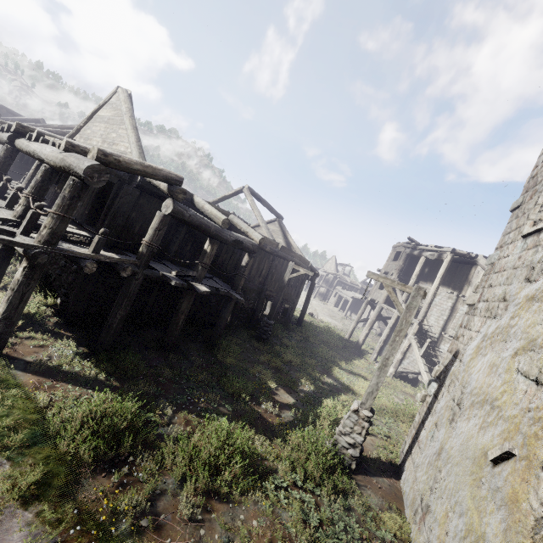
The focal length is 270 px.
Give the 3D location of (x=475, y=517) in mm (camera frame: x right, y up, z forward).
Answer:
(2849, -3442, 3791)

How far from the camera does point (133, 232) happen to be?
9.93m

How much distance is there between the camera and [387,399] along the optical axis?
47.3ft

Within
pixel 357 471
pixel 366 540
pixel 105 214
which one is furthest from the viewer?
pixel 105 214

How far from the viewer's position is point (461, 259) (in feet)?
66.4

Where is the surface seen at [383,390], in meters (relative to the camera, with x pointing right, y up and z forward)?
(6.31, -6.74, 15.35)

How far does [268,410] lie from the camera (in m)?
8.79

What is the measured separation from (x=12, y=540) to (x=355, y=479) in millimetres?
6569

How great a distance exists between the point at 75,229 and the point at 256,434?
8.65m

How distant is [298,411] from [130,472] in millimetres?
5711

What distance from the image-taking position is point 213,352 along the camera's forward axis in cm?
1141

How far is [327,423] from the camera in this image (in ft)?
29.6

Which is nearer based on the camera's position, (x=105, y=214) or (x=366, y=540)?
(x=366, y=540)

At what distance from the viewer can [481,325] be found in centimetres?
659

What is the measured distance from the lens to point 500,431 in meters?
4.10

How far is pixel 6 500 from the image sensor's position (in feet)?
11.6

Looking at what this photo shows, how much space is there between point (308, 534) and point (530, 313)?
533cm

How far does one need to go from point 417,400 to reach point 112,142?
20.9 m

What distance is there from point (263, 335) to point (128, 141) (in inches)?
437

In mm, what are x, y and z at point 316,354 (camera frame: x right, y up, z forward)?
(2830, -5256, 17250)

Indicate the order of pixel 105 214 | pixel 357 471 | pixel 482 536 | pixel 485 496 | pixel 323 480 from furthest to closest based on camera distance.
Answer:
1. pixel 105 214
2. pixel 357 471
3. pixel 323 480
4. pixel 485 496
5. pixel 482 536

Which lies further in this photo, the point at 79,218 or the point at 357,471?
the point at 79,218

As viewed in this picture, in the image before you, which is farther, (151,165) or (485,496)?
(151,165)
